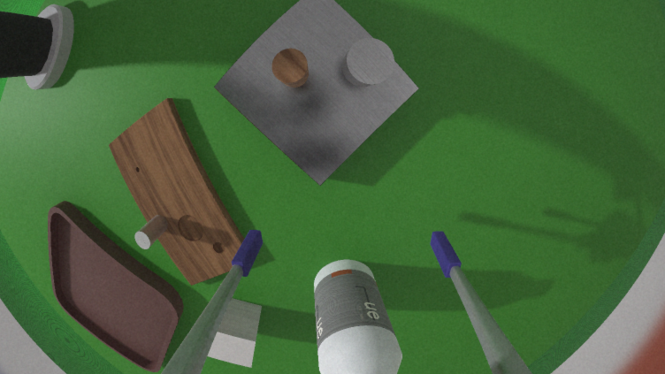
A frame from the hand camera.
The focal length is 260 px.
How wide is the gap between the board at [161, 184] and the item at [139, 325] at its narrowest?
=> 32 mm
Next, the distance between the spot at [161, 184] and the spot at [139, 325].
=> 217 mm
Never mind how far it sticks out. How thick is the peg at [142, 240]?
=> 15 mm
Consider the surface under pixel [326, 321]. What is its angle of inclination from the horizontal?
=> 90 degrees
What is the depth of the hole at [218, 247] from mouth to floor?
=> 4 mm
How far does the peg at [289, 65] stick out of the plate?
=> 36 mm
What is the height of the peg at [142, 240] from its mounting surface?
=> 31 mm
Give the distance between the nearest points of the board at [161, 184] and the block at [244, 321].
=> 23 mm
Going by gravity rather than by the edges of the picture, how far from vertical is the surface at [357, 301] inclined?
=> 0 degrees
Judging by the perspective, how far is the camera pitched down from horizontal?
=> 71 degrees
